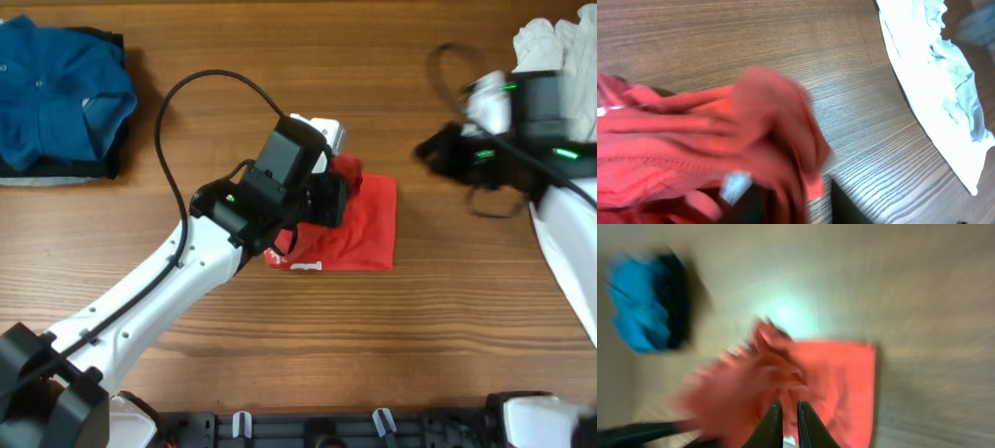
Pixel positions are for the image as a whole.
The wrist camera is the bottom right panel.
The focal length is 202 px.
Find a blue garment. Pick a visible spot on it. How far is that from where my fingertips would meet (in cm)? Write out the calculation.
Where the fingertips would meet: at (793, 409), depth ≈ 9.5 cm
Blue garment: at (637, 312), depth ≈ 46.2 cm
Forward = object depth - fingertip depth = 46.2 - 9.5 = 36.7 cm
Right of the fingertips ≈ -36.1 cm
Down from the fingertips ≈ -8.9 cm
Total distance = √(forward² + right² + down²) = √(36.7² + (-36.1)² + (-8.9)²) = 52.2 cm
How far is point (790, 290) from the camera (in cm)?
33.3
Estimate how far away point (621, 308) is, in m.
0.544
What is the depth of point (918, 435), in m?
0.224
